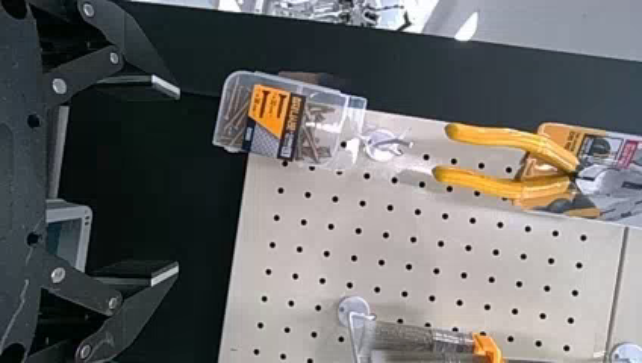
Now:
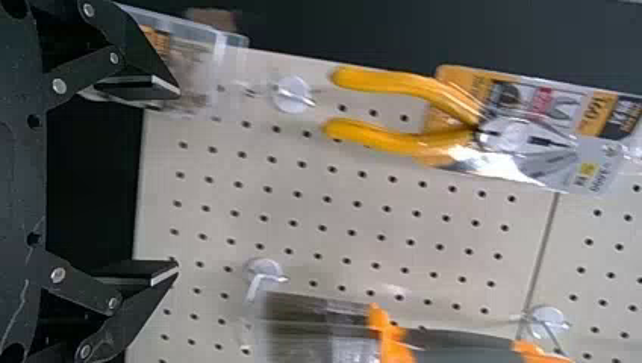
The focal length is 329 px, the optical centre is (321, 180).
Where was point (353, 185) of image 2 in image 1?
[437, 226]
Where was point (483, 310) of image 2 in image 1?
[566, 348]
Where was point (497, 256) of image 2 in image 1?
[574, 293]
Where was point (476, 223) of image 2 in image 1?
[552, 261]
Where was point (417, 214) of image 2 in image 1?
[496, 252]
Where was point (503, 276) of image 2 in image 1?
[582, 312]
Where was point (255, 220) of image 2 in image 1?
[345, 259]
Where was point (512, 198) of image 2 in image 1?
[584, 237]
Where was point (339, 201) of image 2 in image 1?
[425, 241]
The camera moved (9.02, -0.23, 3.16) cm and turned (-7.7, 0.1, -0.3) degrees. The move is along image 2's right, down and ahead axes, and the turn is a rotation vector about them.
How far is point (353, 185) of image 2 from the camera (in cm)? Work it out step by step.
Same point in image 1: (437, 226)
Lens distortion: small
Corrected for the turn = (437, 226) rotated by (7.7, -0.1, 0.3) degrees = (435, 182)
Disparity in x = 435 - 353 = 82 px
Pixels from centre = 435 - 321 = 114 px
Depth = (focal length * move right - pixels from centre * move ahead) / disparity = (329 * 9.02 - 114 * 3.16) / 82 = (2967.58 - 360.24) / 82 = 2607.34 / 82 = 31.8 cm
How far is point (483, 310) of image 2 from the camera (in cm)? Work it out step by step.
Same point in image 1: (566, 348)
Lens distortion: small
Corrected for the turn = (566, 348) rotated by (7.7, -0.1, 0.3) degrees = (551, 297)
Disparity in x = 551 - 483 = 68 px
Pixels from centre = 551 - 321 = 230 px
Depth = (focal length * move right - pixels from centre * move ahead) / disparity = (329 * 9.02 - 230 * 3.16) / 68 = (2967.58 - 726.8) / 68 = 2240.78 / 68 = 33.0 cm
